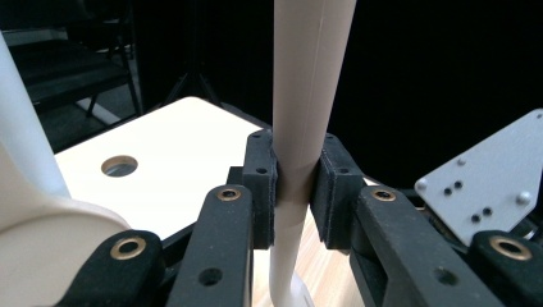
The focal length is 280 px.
Q1. Depth to the pale handle at (307, 96), please. Answer in a sentence.
A1. It's 7.5 centimetres away.

Q2. Distance of the surface at (267, 105) from camera < 230 centimetres?
A2. yes

Q3. The surface at (525, 216) — depth? Answer in a sentence.
A3. I'd say 15.5 centimetres.

Q4. What's the distance from my viewpoint to the surface at (288, 177)? Tell me briefly.
A4. About 9.5 centimetres from the camera.

Q5. Give me the depth of the surface at (269, 201). Tell me briefly.
A5. Approximately 8.5 centimetres.

Q6. Along the viewing direction, how far away is the surface at (295, 159)? Tell me briefly.
A6. 8.9 centimetres from the camera.

